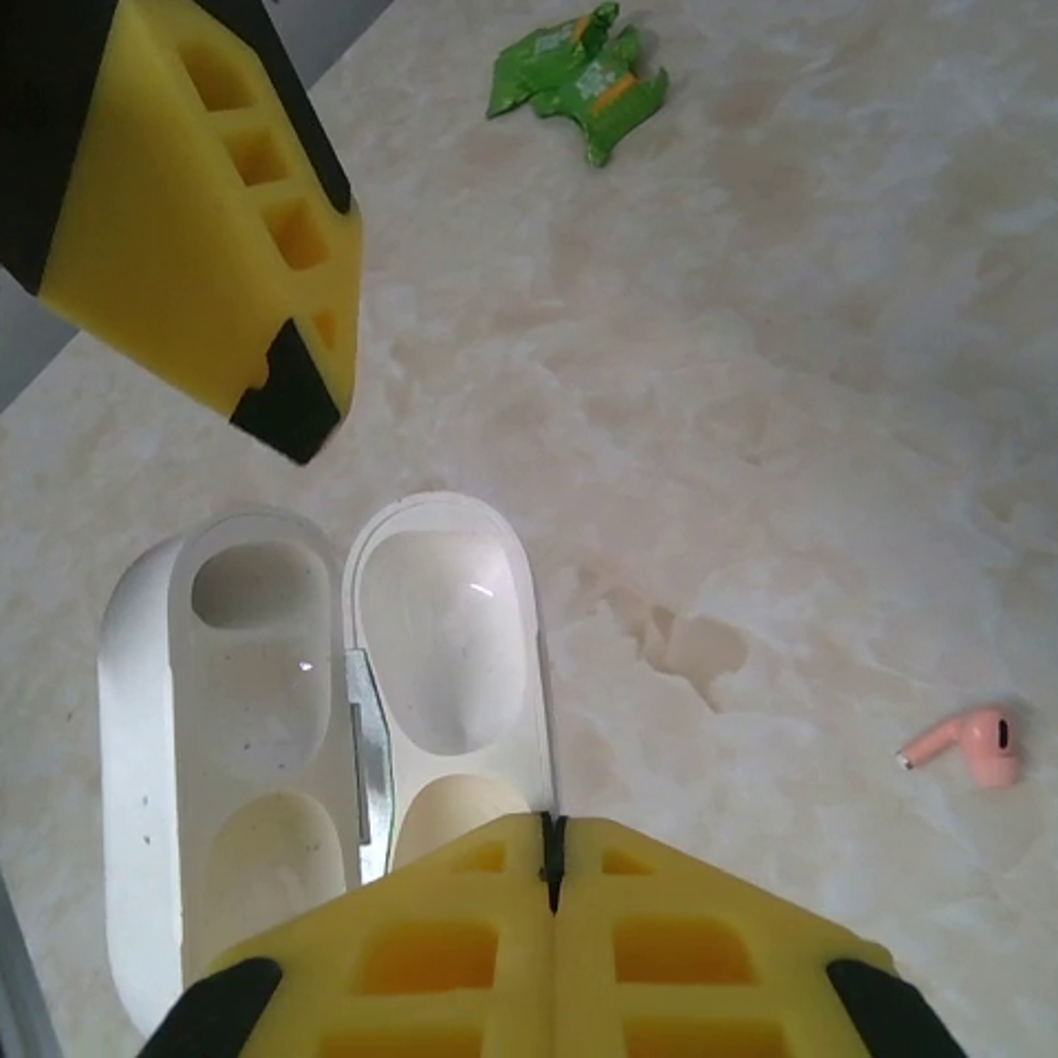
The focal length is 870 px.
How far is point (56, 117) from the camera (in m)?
0.120
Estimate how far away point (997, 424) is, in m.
0.291
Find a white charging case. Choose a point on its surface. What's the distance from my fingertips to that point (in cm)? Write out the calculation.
Where the fingertips would meet: at (559, 865), depth ≈ 9.3 cm
White charging case: at (305, 726), depth ≈ 9.3 cm
Ahead = object depth − fingertip depth = 9.3 − 9.3 = 0.0 cm
Right of the fingertips ≈ -2.7 cm
Down from the fingertips ≈ -1.5 cm
Straight-line distance = √(ahead² + right² + down²) = √(0.0² + (-2.7)² + (-1.5)²) = 3.1 cm
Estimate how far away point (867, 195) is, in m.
0.360
